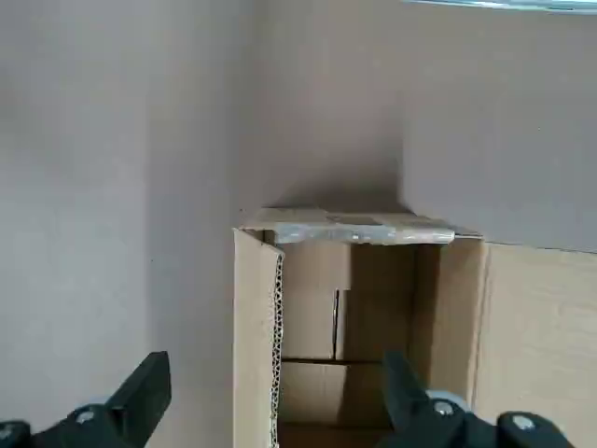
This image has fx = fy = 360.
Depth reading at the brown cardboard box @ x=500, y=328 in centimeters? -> 33.2 cm.
